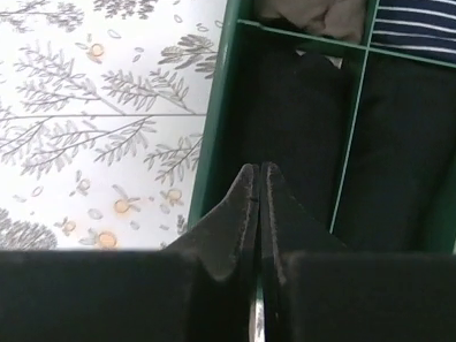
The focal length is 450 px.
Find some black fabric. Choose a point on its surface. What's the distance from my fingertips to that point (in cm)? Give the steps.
Where the fingertips would meet: pixel (261, 175), depth: about 14.9 cm
Black fabric: pixel (294, 123), depth: about 20.8 cm
Ahead = object depth - fingertip depth = 20.8 - 14.9 = 5.9 cm
Right of the fingertips: about 1.5 cm
Down from the fingertips: about -1.6 cm
Straight-line distance = sqrt(ahead^2 + right^2 + down^2) = sqrt(5.9^2 + 1.5^2 + (-1.6)^2) = 6.3 cm
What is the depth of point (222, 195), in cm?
21.9
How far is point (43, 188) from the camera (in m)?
0.282
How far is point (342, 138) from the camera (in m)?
0.211
